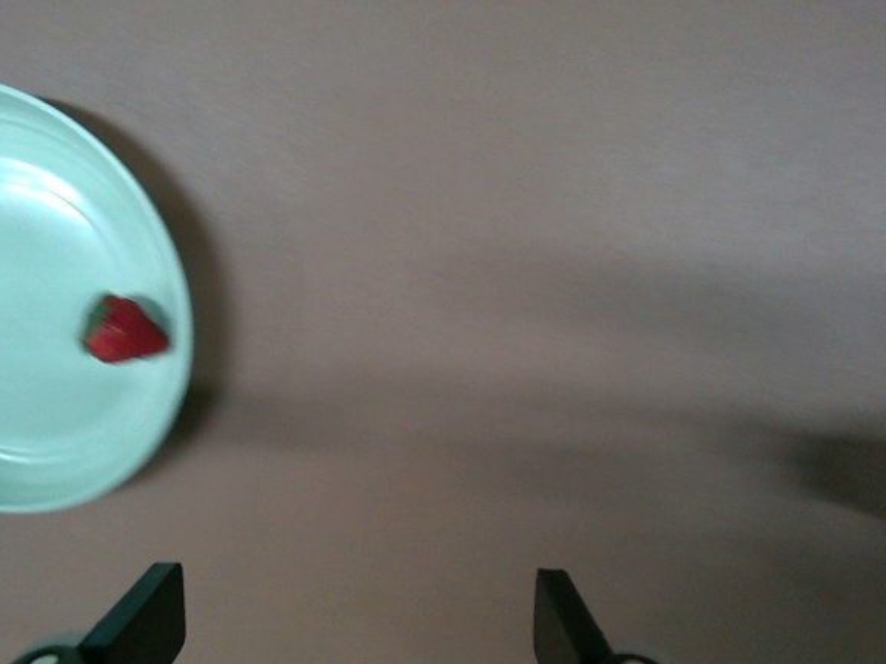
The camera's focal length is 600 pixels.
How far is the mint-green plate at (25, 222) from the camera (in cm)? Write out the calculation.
Physical size ≈ 18.5 cm
Edge pixels: (46, 105), (46, 510)
Size in pixels = 510 - 105 = 405 px
Depth = focal length × physical size / size in pixels = 600 × 18.5 / 405 = 27.4 cm
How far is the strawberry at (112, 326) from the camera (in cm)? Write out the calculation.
Physical size ≈ 3.0 cm
Edge pixels: (92, 306), (142, 356)
Size in pixels = √((142 - 92)² + (356 - 306)²) = 71 px
Depth = focal length × physical size / size in pixels = 600 × 3.0 / 71 = 25.4 cm
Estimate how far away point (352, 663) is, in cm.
34.0
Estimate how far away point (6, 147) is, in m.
0.264
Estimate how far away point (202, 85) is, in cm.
26.1
